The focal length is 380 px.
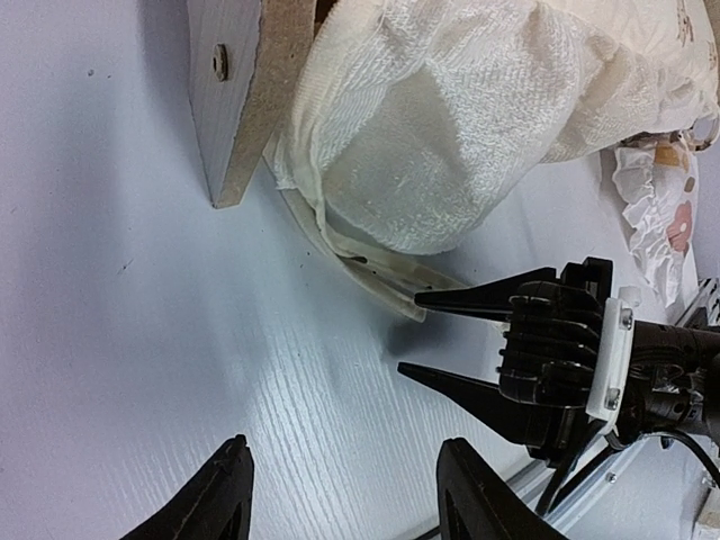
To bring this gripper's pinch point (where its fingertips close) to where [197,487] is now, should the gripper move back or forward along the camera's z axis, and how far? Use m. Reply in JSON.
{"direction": "back", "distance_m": 0.027}

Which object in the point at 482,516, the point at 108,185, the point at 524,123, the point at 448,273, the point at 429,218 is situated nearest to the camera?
the point at 482,516

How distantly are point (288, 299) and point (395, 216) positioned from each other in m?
0.085

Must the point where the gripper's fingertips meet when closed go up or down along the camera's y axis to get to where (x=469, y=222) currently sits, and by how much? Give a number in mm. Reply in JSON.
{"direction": "up", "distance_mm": 68}

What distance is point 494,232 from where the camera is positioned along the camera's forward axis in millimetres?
266

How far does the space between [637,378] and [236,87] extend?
20.1 cm

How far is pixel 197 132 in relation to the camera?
0.186 m

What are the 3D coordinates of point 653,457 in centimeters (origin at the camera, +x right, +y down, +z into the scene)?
(38.3, 24.4, 33.4)

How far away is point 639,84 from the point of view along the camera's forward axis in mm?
134

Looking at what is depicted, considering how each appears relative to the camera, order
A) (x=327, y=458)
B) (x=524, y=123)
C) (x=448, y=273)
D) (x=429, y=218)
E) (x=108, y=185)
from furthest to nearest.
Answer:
(x=448, y=273) > (x=327, y=458) > (x=108, y=185) > (x=429, y=218) > (x=524, y=123)

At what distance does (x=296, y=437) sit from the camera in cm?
19.1

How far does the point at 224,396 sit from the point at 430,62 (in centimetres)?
17.3

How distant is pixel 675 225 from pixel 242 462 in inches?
18.70

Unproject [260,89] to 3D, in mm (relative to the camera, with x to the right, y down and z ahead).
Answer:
(-22, -43, 87)

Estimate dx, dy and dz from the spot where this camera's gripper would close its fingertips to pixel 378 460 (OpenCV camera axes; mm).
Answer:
(18, 64, 114)

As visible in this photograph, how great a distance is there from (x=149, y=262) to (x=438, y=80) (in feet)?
0.506

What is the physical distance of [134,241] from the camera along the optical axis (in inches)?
6.77

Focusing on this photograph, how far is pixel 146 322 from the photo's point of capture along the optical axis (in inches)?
6.67

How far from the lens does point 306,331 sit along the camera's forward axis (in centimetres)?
20.2

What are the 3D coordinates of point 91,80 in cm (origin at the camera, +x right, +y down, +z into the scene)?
(-14.8, -10.5, 16.9)

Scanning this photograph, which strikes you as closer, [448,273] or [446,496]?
[446,496]

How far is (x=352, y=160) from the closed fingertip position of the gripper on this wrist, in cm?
9.9

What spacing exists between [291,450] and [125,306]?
115mm

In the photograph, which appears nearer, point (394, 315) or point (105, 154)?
point (105, 154)

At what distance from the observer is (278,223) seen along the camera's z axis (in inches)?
8.01

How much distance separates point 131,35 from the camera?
0.590 feet
